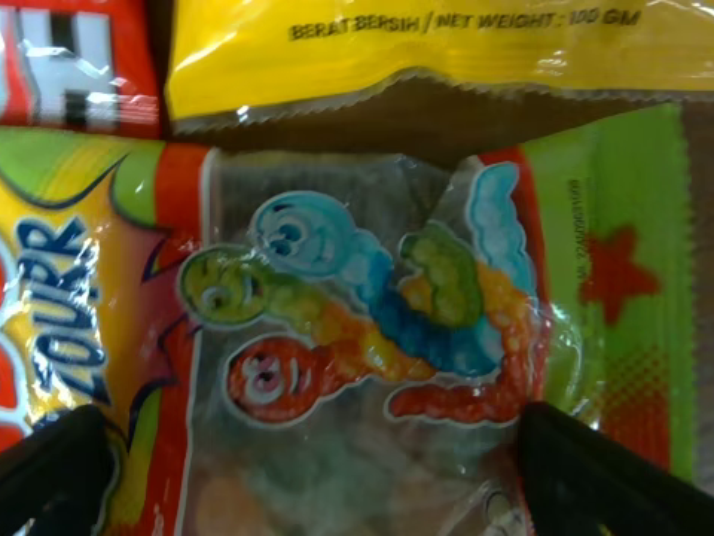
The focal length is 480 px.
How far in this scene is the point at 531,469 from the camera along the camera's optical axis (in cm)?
9.4

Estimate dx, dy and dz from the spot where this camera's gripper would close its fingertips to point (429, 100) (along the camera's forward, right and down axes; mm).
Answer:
(4, 24, -68)

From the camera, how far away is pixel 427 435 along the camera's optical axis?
0.091 meters

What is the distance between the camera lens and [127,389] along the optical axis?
85 mm

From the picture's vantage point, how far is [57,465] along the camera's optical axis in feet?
0.237

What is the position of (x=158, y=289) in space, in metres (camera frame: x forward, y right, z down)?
(0.085, -0.036, 0.004)

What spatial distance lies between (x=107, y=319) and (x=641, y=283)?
9.8cm

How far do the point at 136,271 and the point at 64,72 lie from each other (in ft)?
0.136

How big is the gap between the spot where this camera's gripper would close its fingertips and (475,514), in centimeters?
3.5

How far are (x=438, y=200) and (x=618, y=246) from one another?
1.35 inches

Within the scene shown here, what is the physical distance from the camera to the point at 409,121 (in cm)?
10.0

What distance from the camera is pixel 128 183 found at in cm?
8.3

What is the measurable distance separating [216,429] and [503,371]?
0.176 feet

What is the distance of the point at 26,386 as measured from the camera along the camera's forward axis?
84mm

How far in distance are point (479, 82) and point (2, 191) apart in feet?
0.297

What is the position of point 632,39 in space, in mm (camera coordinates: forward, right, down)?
(92, 49, -41)

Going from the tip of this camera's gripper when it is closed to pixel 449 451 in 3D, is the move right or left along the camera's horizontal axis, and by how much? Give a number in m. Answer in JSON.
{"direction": "right", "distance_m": 0.027}

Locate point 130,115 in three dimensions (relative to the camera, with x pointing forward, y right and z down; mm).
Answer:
(91, -45, -30)

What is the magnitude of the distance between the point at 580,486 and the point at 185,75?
0.099 meters

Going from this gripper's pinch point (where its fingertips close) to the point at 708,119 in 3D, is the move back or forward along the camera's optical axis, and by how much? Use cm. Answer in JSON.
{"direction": "forward", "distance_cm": 2.2}

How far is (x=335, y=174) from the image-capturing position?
0.087 meters

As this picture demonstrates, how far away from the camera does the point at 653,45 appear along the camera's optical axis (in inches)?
3.62
